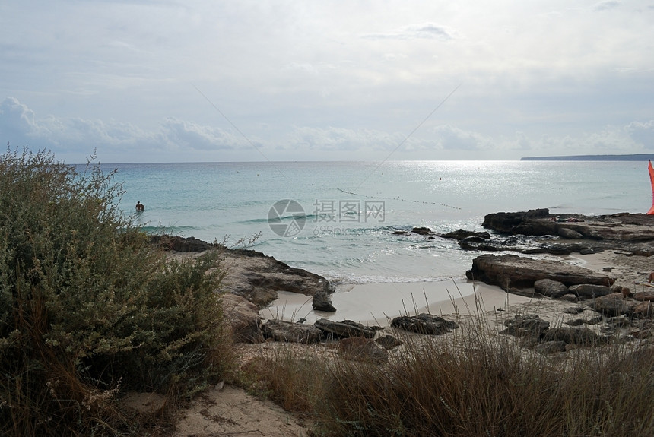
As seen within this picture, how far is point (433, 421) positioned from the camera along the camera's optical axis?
2.90 metres

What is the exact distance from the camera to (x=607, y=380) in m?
3.04

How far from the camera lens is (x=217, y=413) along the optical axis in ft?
12.2

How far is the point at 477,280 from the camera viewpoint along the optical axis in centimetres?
1419

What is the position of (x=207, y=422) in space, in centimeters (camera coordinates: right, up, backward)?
(-93, -159, -354)

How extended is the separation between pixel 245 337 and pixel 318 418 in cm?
325

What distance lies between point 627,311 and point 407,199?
1736 inches

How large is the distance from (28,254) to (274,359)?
261cm

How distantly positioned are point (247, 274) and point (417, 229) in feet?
54.2

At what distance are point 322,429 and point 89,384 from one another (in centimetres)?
172

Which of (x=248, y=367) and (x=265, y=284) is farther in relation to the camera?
(x=265, y=284)

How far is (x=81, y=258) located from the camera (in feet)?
11.7

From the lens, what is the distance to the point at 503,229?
27.8m

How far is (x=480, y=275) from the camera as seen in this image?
46.1 ft

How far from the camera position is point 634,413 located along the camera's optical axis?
280 cm

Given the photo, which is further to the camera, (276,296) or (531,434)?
(276,296)

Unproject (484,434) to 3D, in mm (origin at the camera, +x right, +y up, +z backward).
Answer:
(944, -1298, -2729)

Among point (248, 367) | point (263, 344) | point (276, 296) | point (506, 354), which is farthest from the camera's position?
point (276, 296)

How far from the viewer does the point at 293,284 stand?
12.5 metres

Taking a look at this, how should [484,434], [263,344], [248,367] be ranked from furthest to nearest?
[263,344] > [248,367] > [484,434]

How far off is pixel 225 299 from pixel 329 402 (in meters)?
4.40

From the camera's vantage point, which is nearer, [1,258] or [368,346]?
[1,258]

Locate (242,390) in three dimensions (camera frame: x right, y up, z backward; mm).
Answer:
(-782, -1600, -4227)
